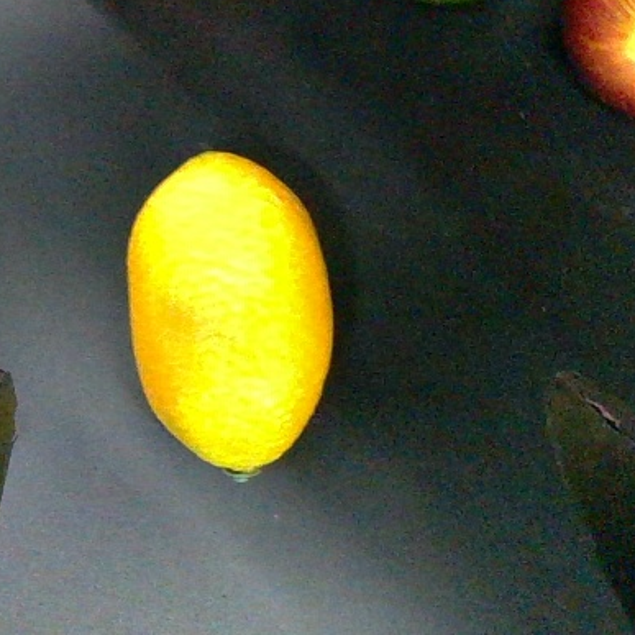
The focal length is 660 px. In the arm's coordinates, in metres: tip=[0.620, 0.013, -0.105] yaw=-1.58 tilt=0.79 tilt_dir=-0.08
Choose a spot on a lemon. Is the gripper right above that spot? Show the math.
Lemon: at (232, 312)
Going straight down, the gripper lands at: (238, 405)
Error right in the picture: about -0.002 m
Error up in the picture: about 0.021 m
Picture right, in the arm's axes = (cos(yaw), sin(yaw)) = (cos(-1.58), sin(-1.58)) = (-0.009, -1.000)
Picture up, in the arm's axes = (-sin(yaw), cos(yaw)) = (1.000, -0.009)
Move = error right * picture right + error up * picture up = -0.002 * (-0.009, -1.000) + 0.021 * (1.000, -0.009) = (0.021, 0.002) m
Target = tip + move = (0.620, 0.013) + (0.021, 0.002) = (0.641, 0.015) m
Length of the move = sqrt(0.021^2 + 0.002^2) = 0.021 m
Lined up (within 0.02 m)? 0.021 >= 0.02, so no
